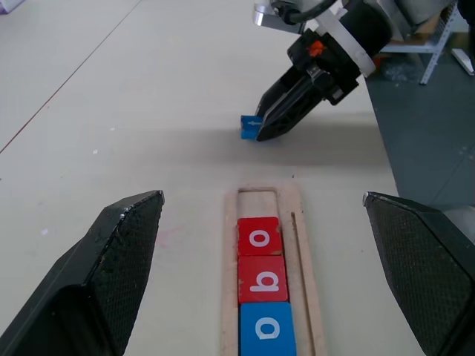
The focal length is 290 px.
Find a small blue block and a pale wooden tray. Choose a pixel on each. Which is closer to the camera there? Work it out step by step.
Small blue block: at (268, 334), depth ≈ 16.7 cm
Pale wooden tray: at (253, 200), depth ≈ 23.4 cm
Compare the depths: 16.7 < 23.4
Closer to the camera: small blue block
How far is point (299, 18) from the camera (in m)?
0.22
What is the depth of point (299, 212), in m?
0.22
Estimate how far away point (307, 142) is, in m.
0.28
